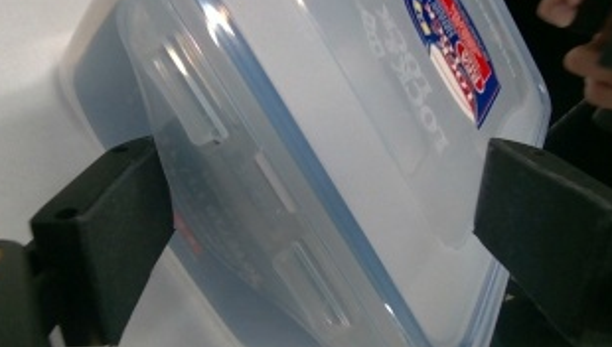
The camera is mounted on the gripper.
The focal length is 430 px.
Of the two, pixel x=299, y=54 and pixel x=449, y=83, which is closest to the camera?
Measured from the camera, the closer of pixel x=299, y=54 and pixel x=449, y=83 is pixel x=299, y=54.
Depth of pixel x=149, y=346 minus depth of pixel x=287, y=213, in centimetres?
The difference in camera distance, pixel x=149, y=346 minus pixel x=287, y=213, is 3 centimetres.
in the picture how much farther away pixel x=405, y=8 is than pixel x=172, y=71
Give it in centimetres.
The camera's distance to pixel x=405, y=8 is greater than its distance to pixel x=172, y=71 by 5 centimetres.
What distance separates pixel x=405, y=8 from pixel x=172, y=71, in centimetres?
From pixel x=405, y=8 to pixel x=172, y=71 it is 8 centimetres.
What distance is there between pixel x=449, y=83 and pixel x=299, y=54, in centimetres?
Going straight from pixel x=449, y=83 to pixel x=299, y=54 covers 6 centimetres.
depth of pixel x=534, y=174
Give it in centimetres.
Pixel x=534, y=174 appears at a camera distance of 9 centimetres.
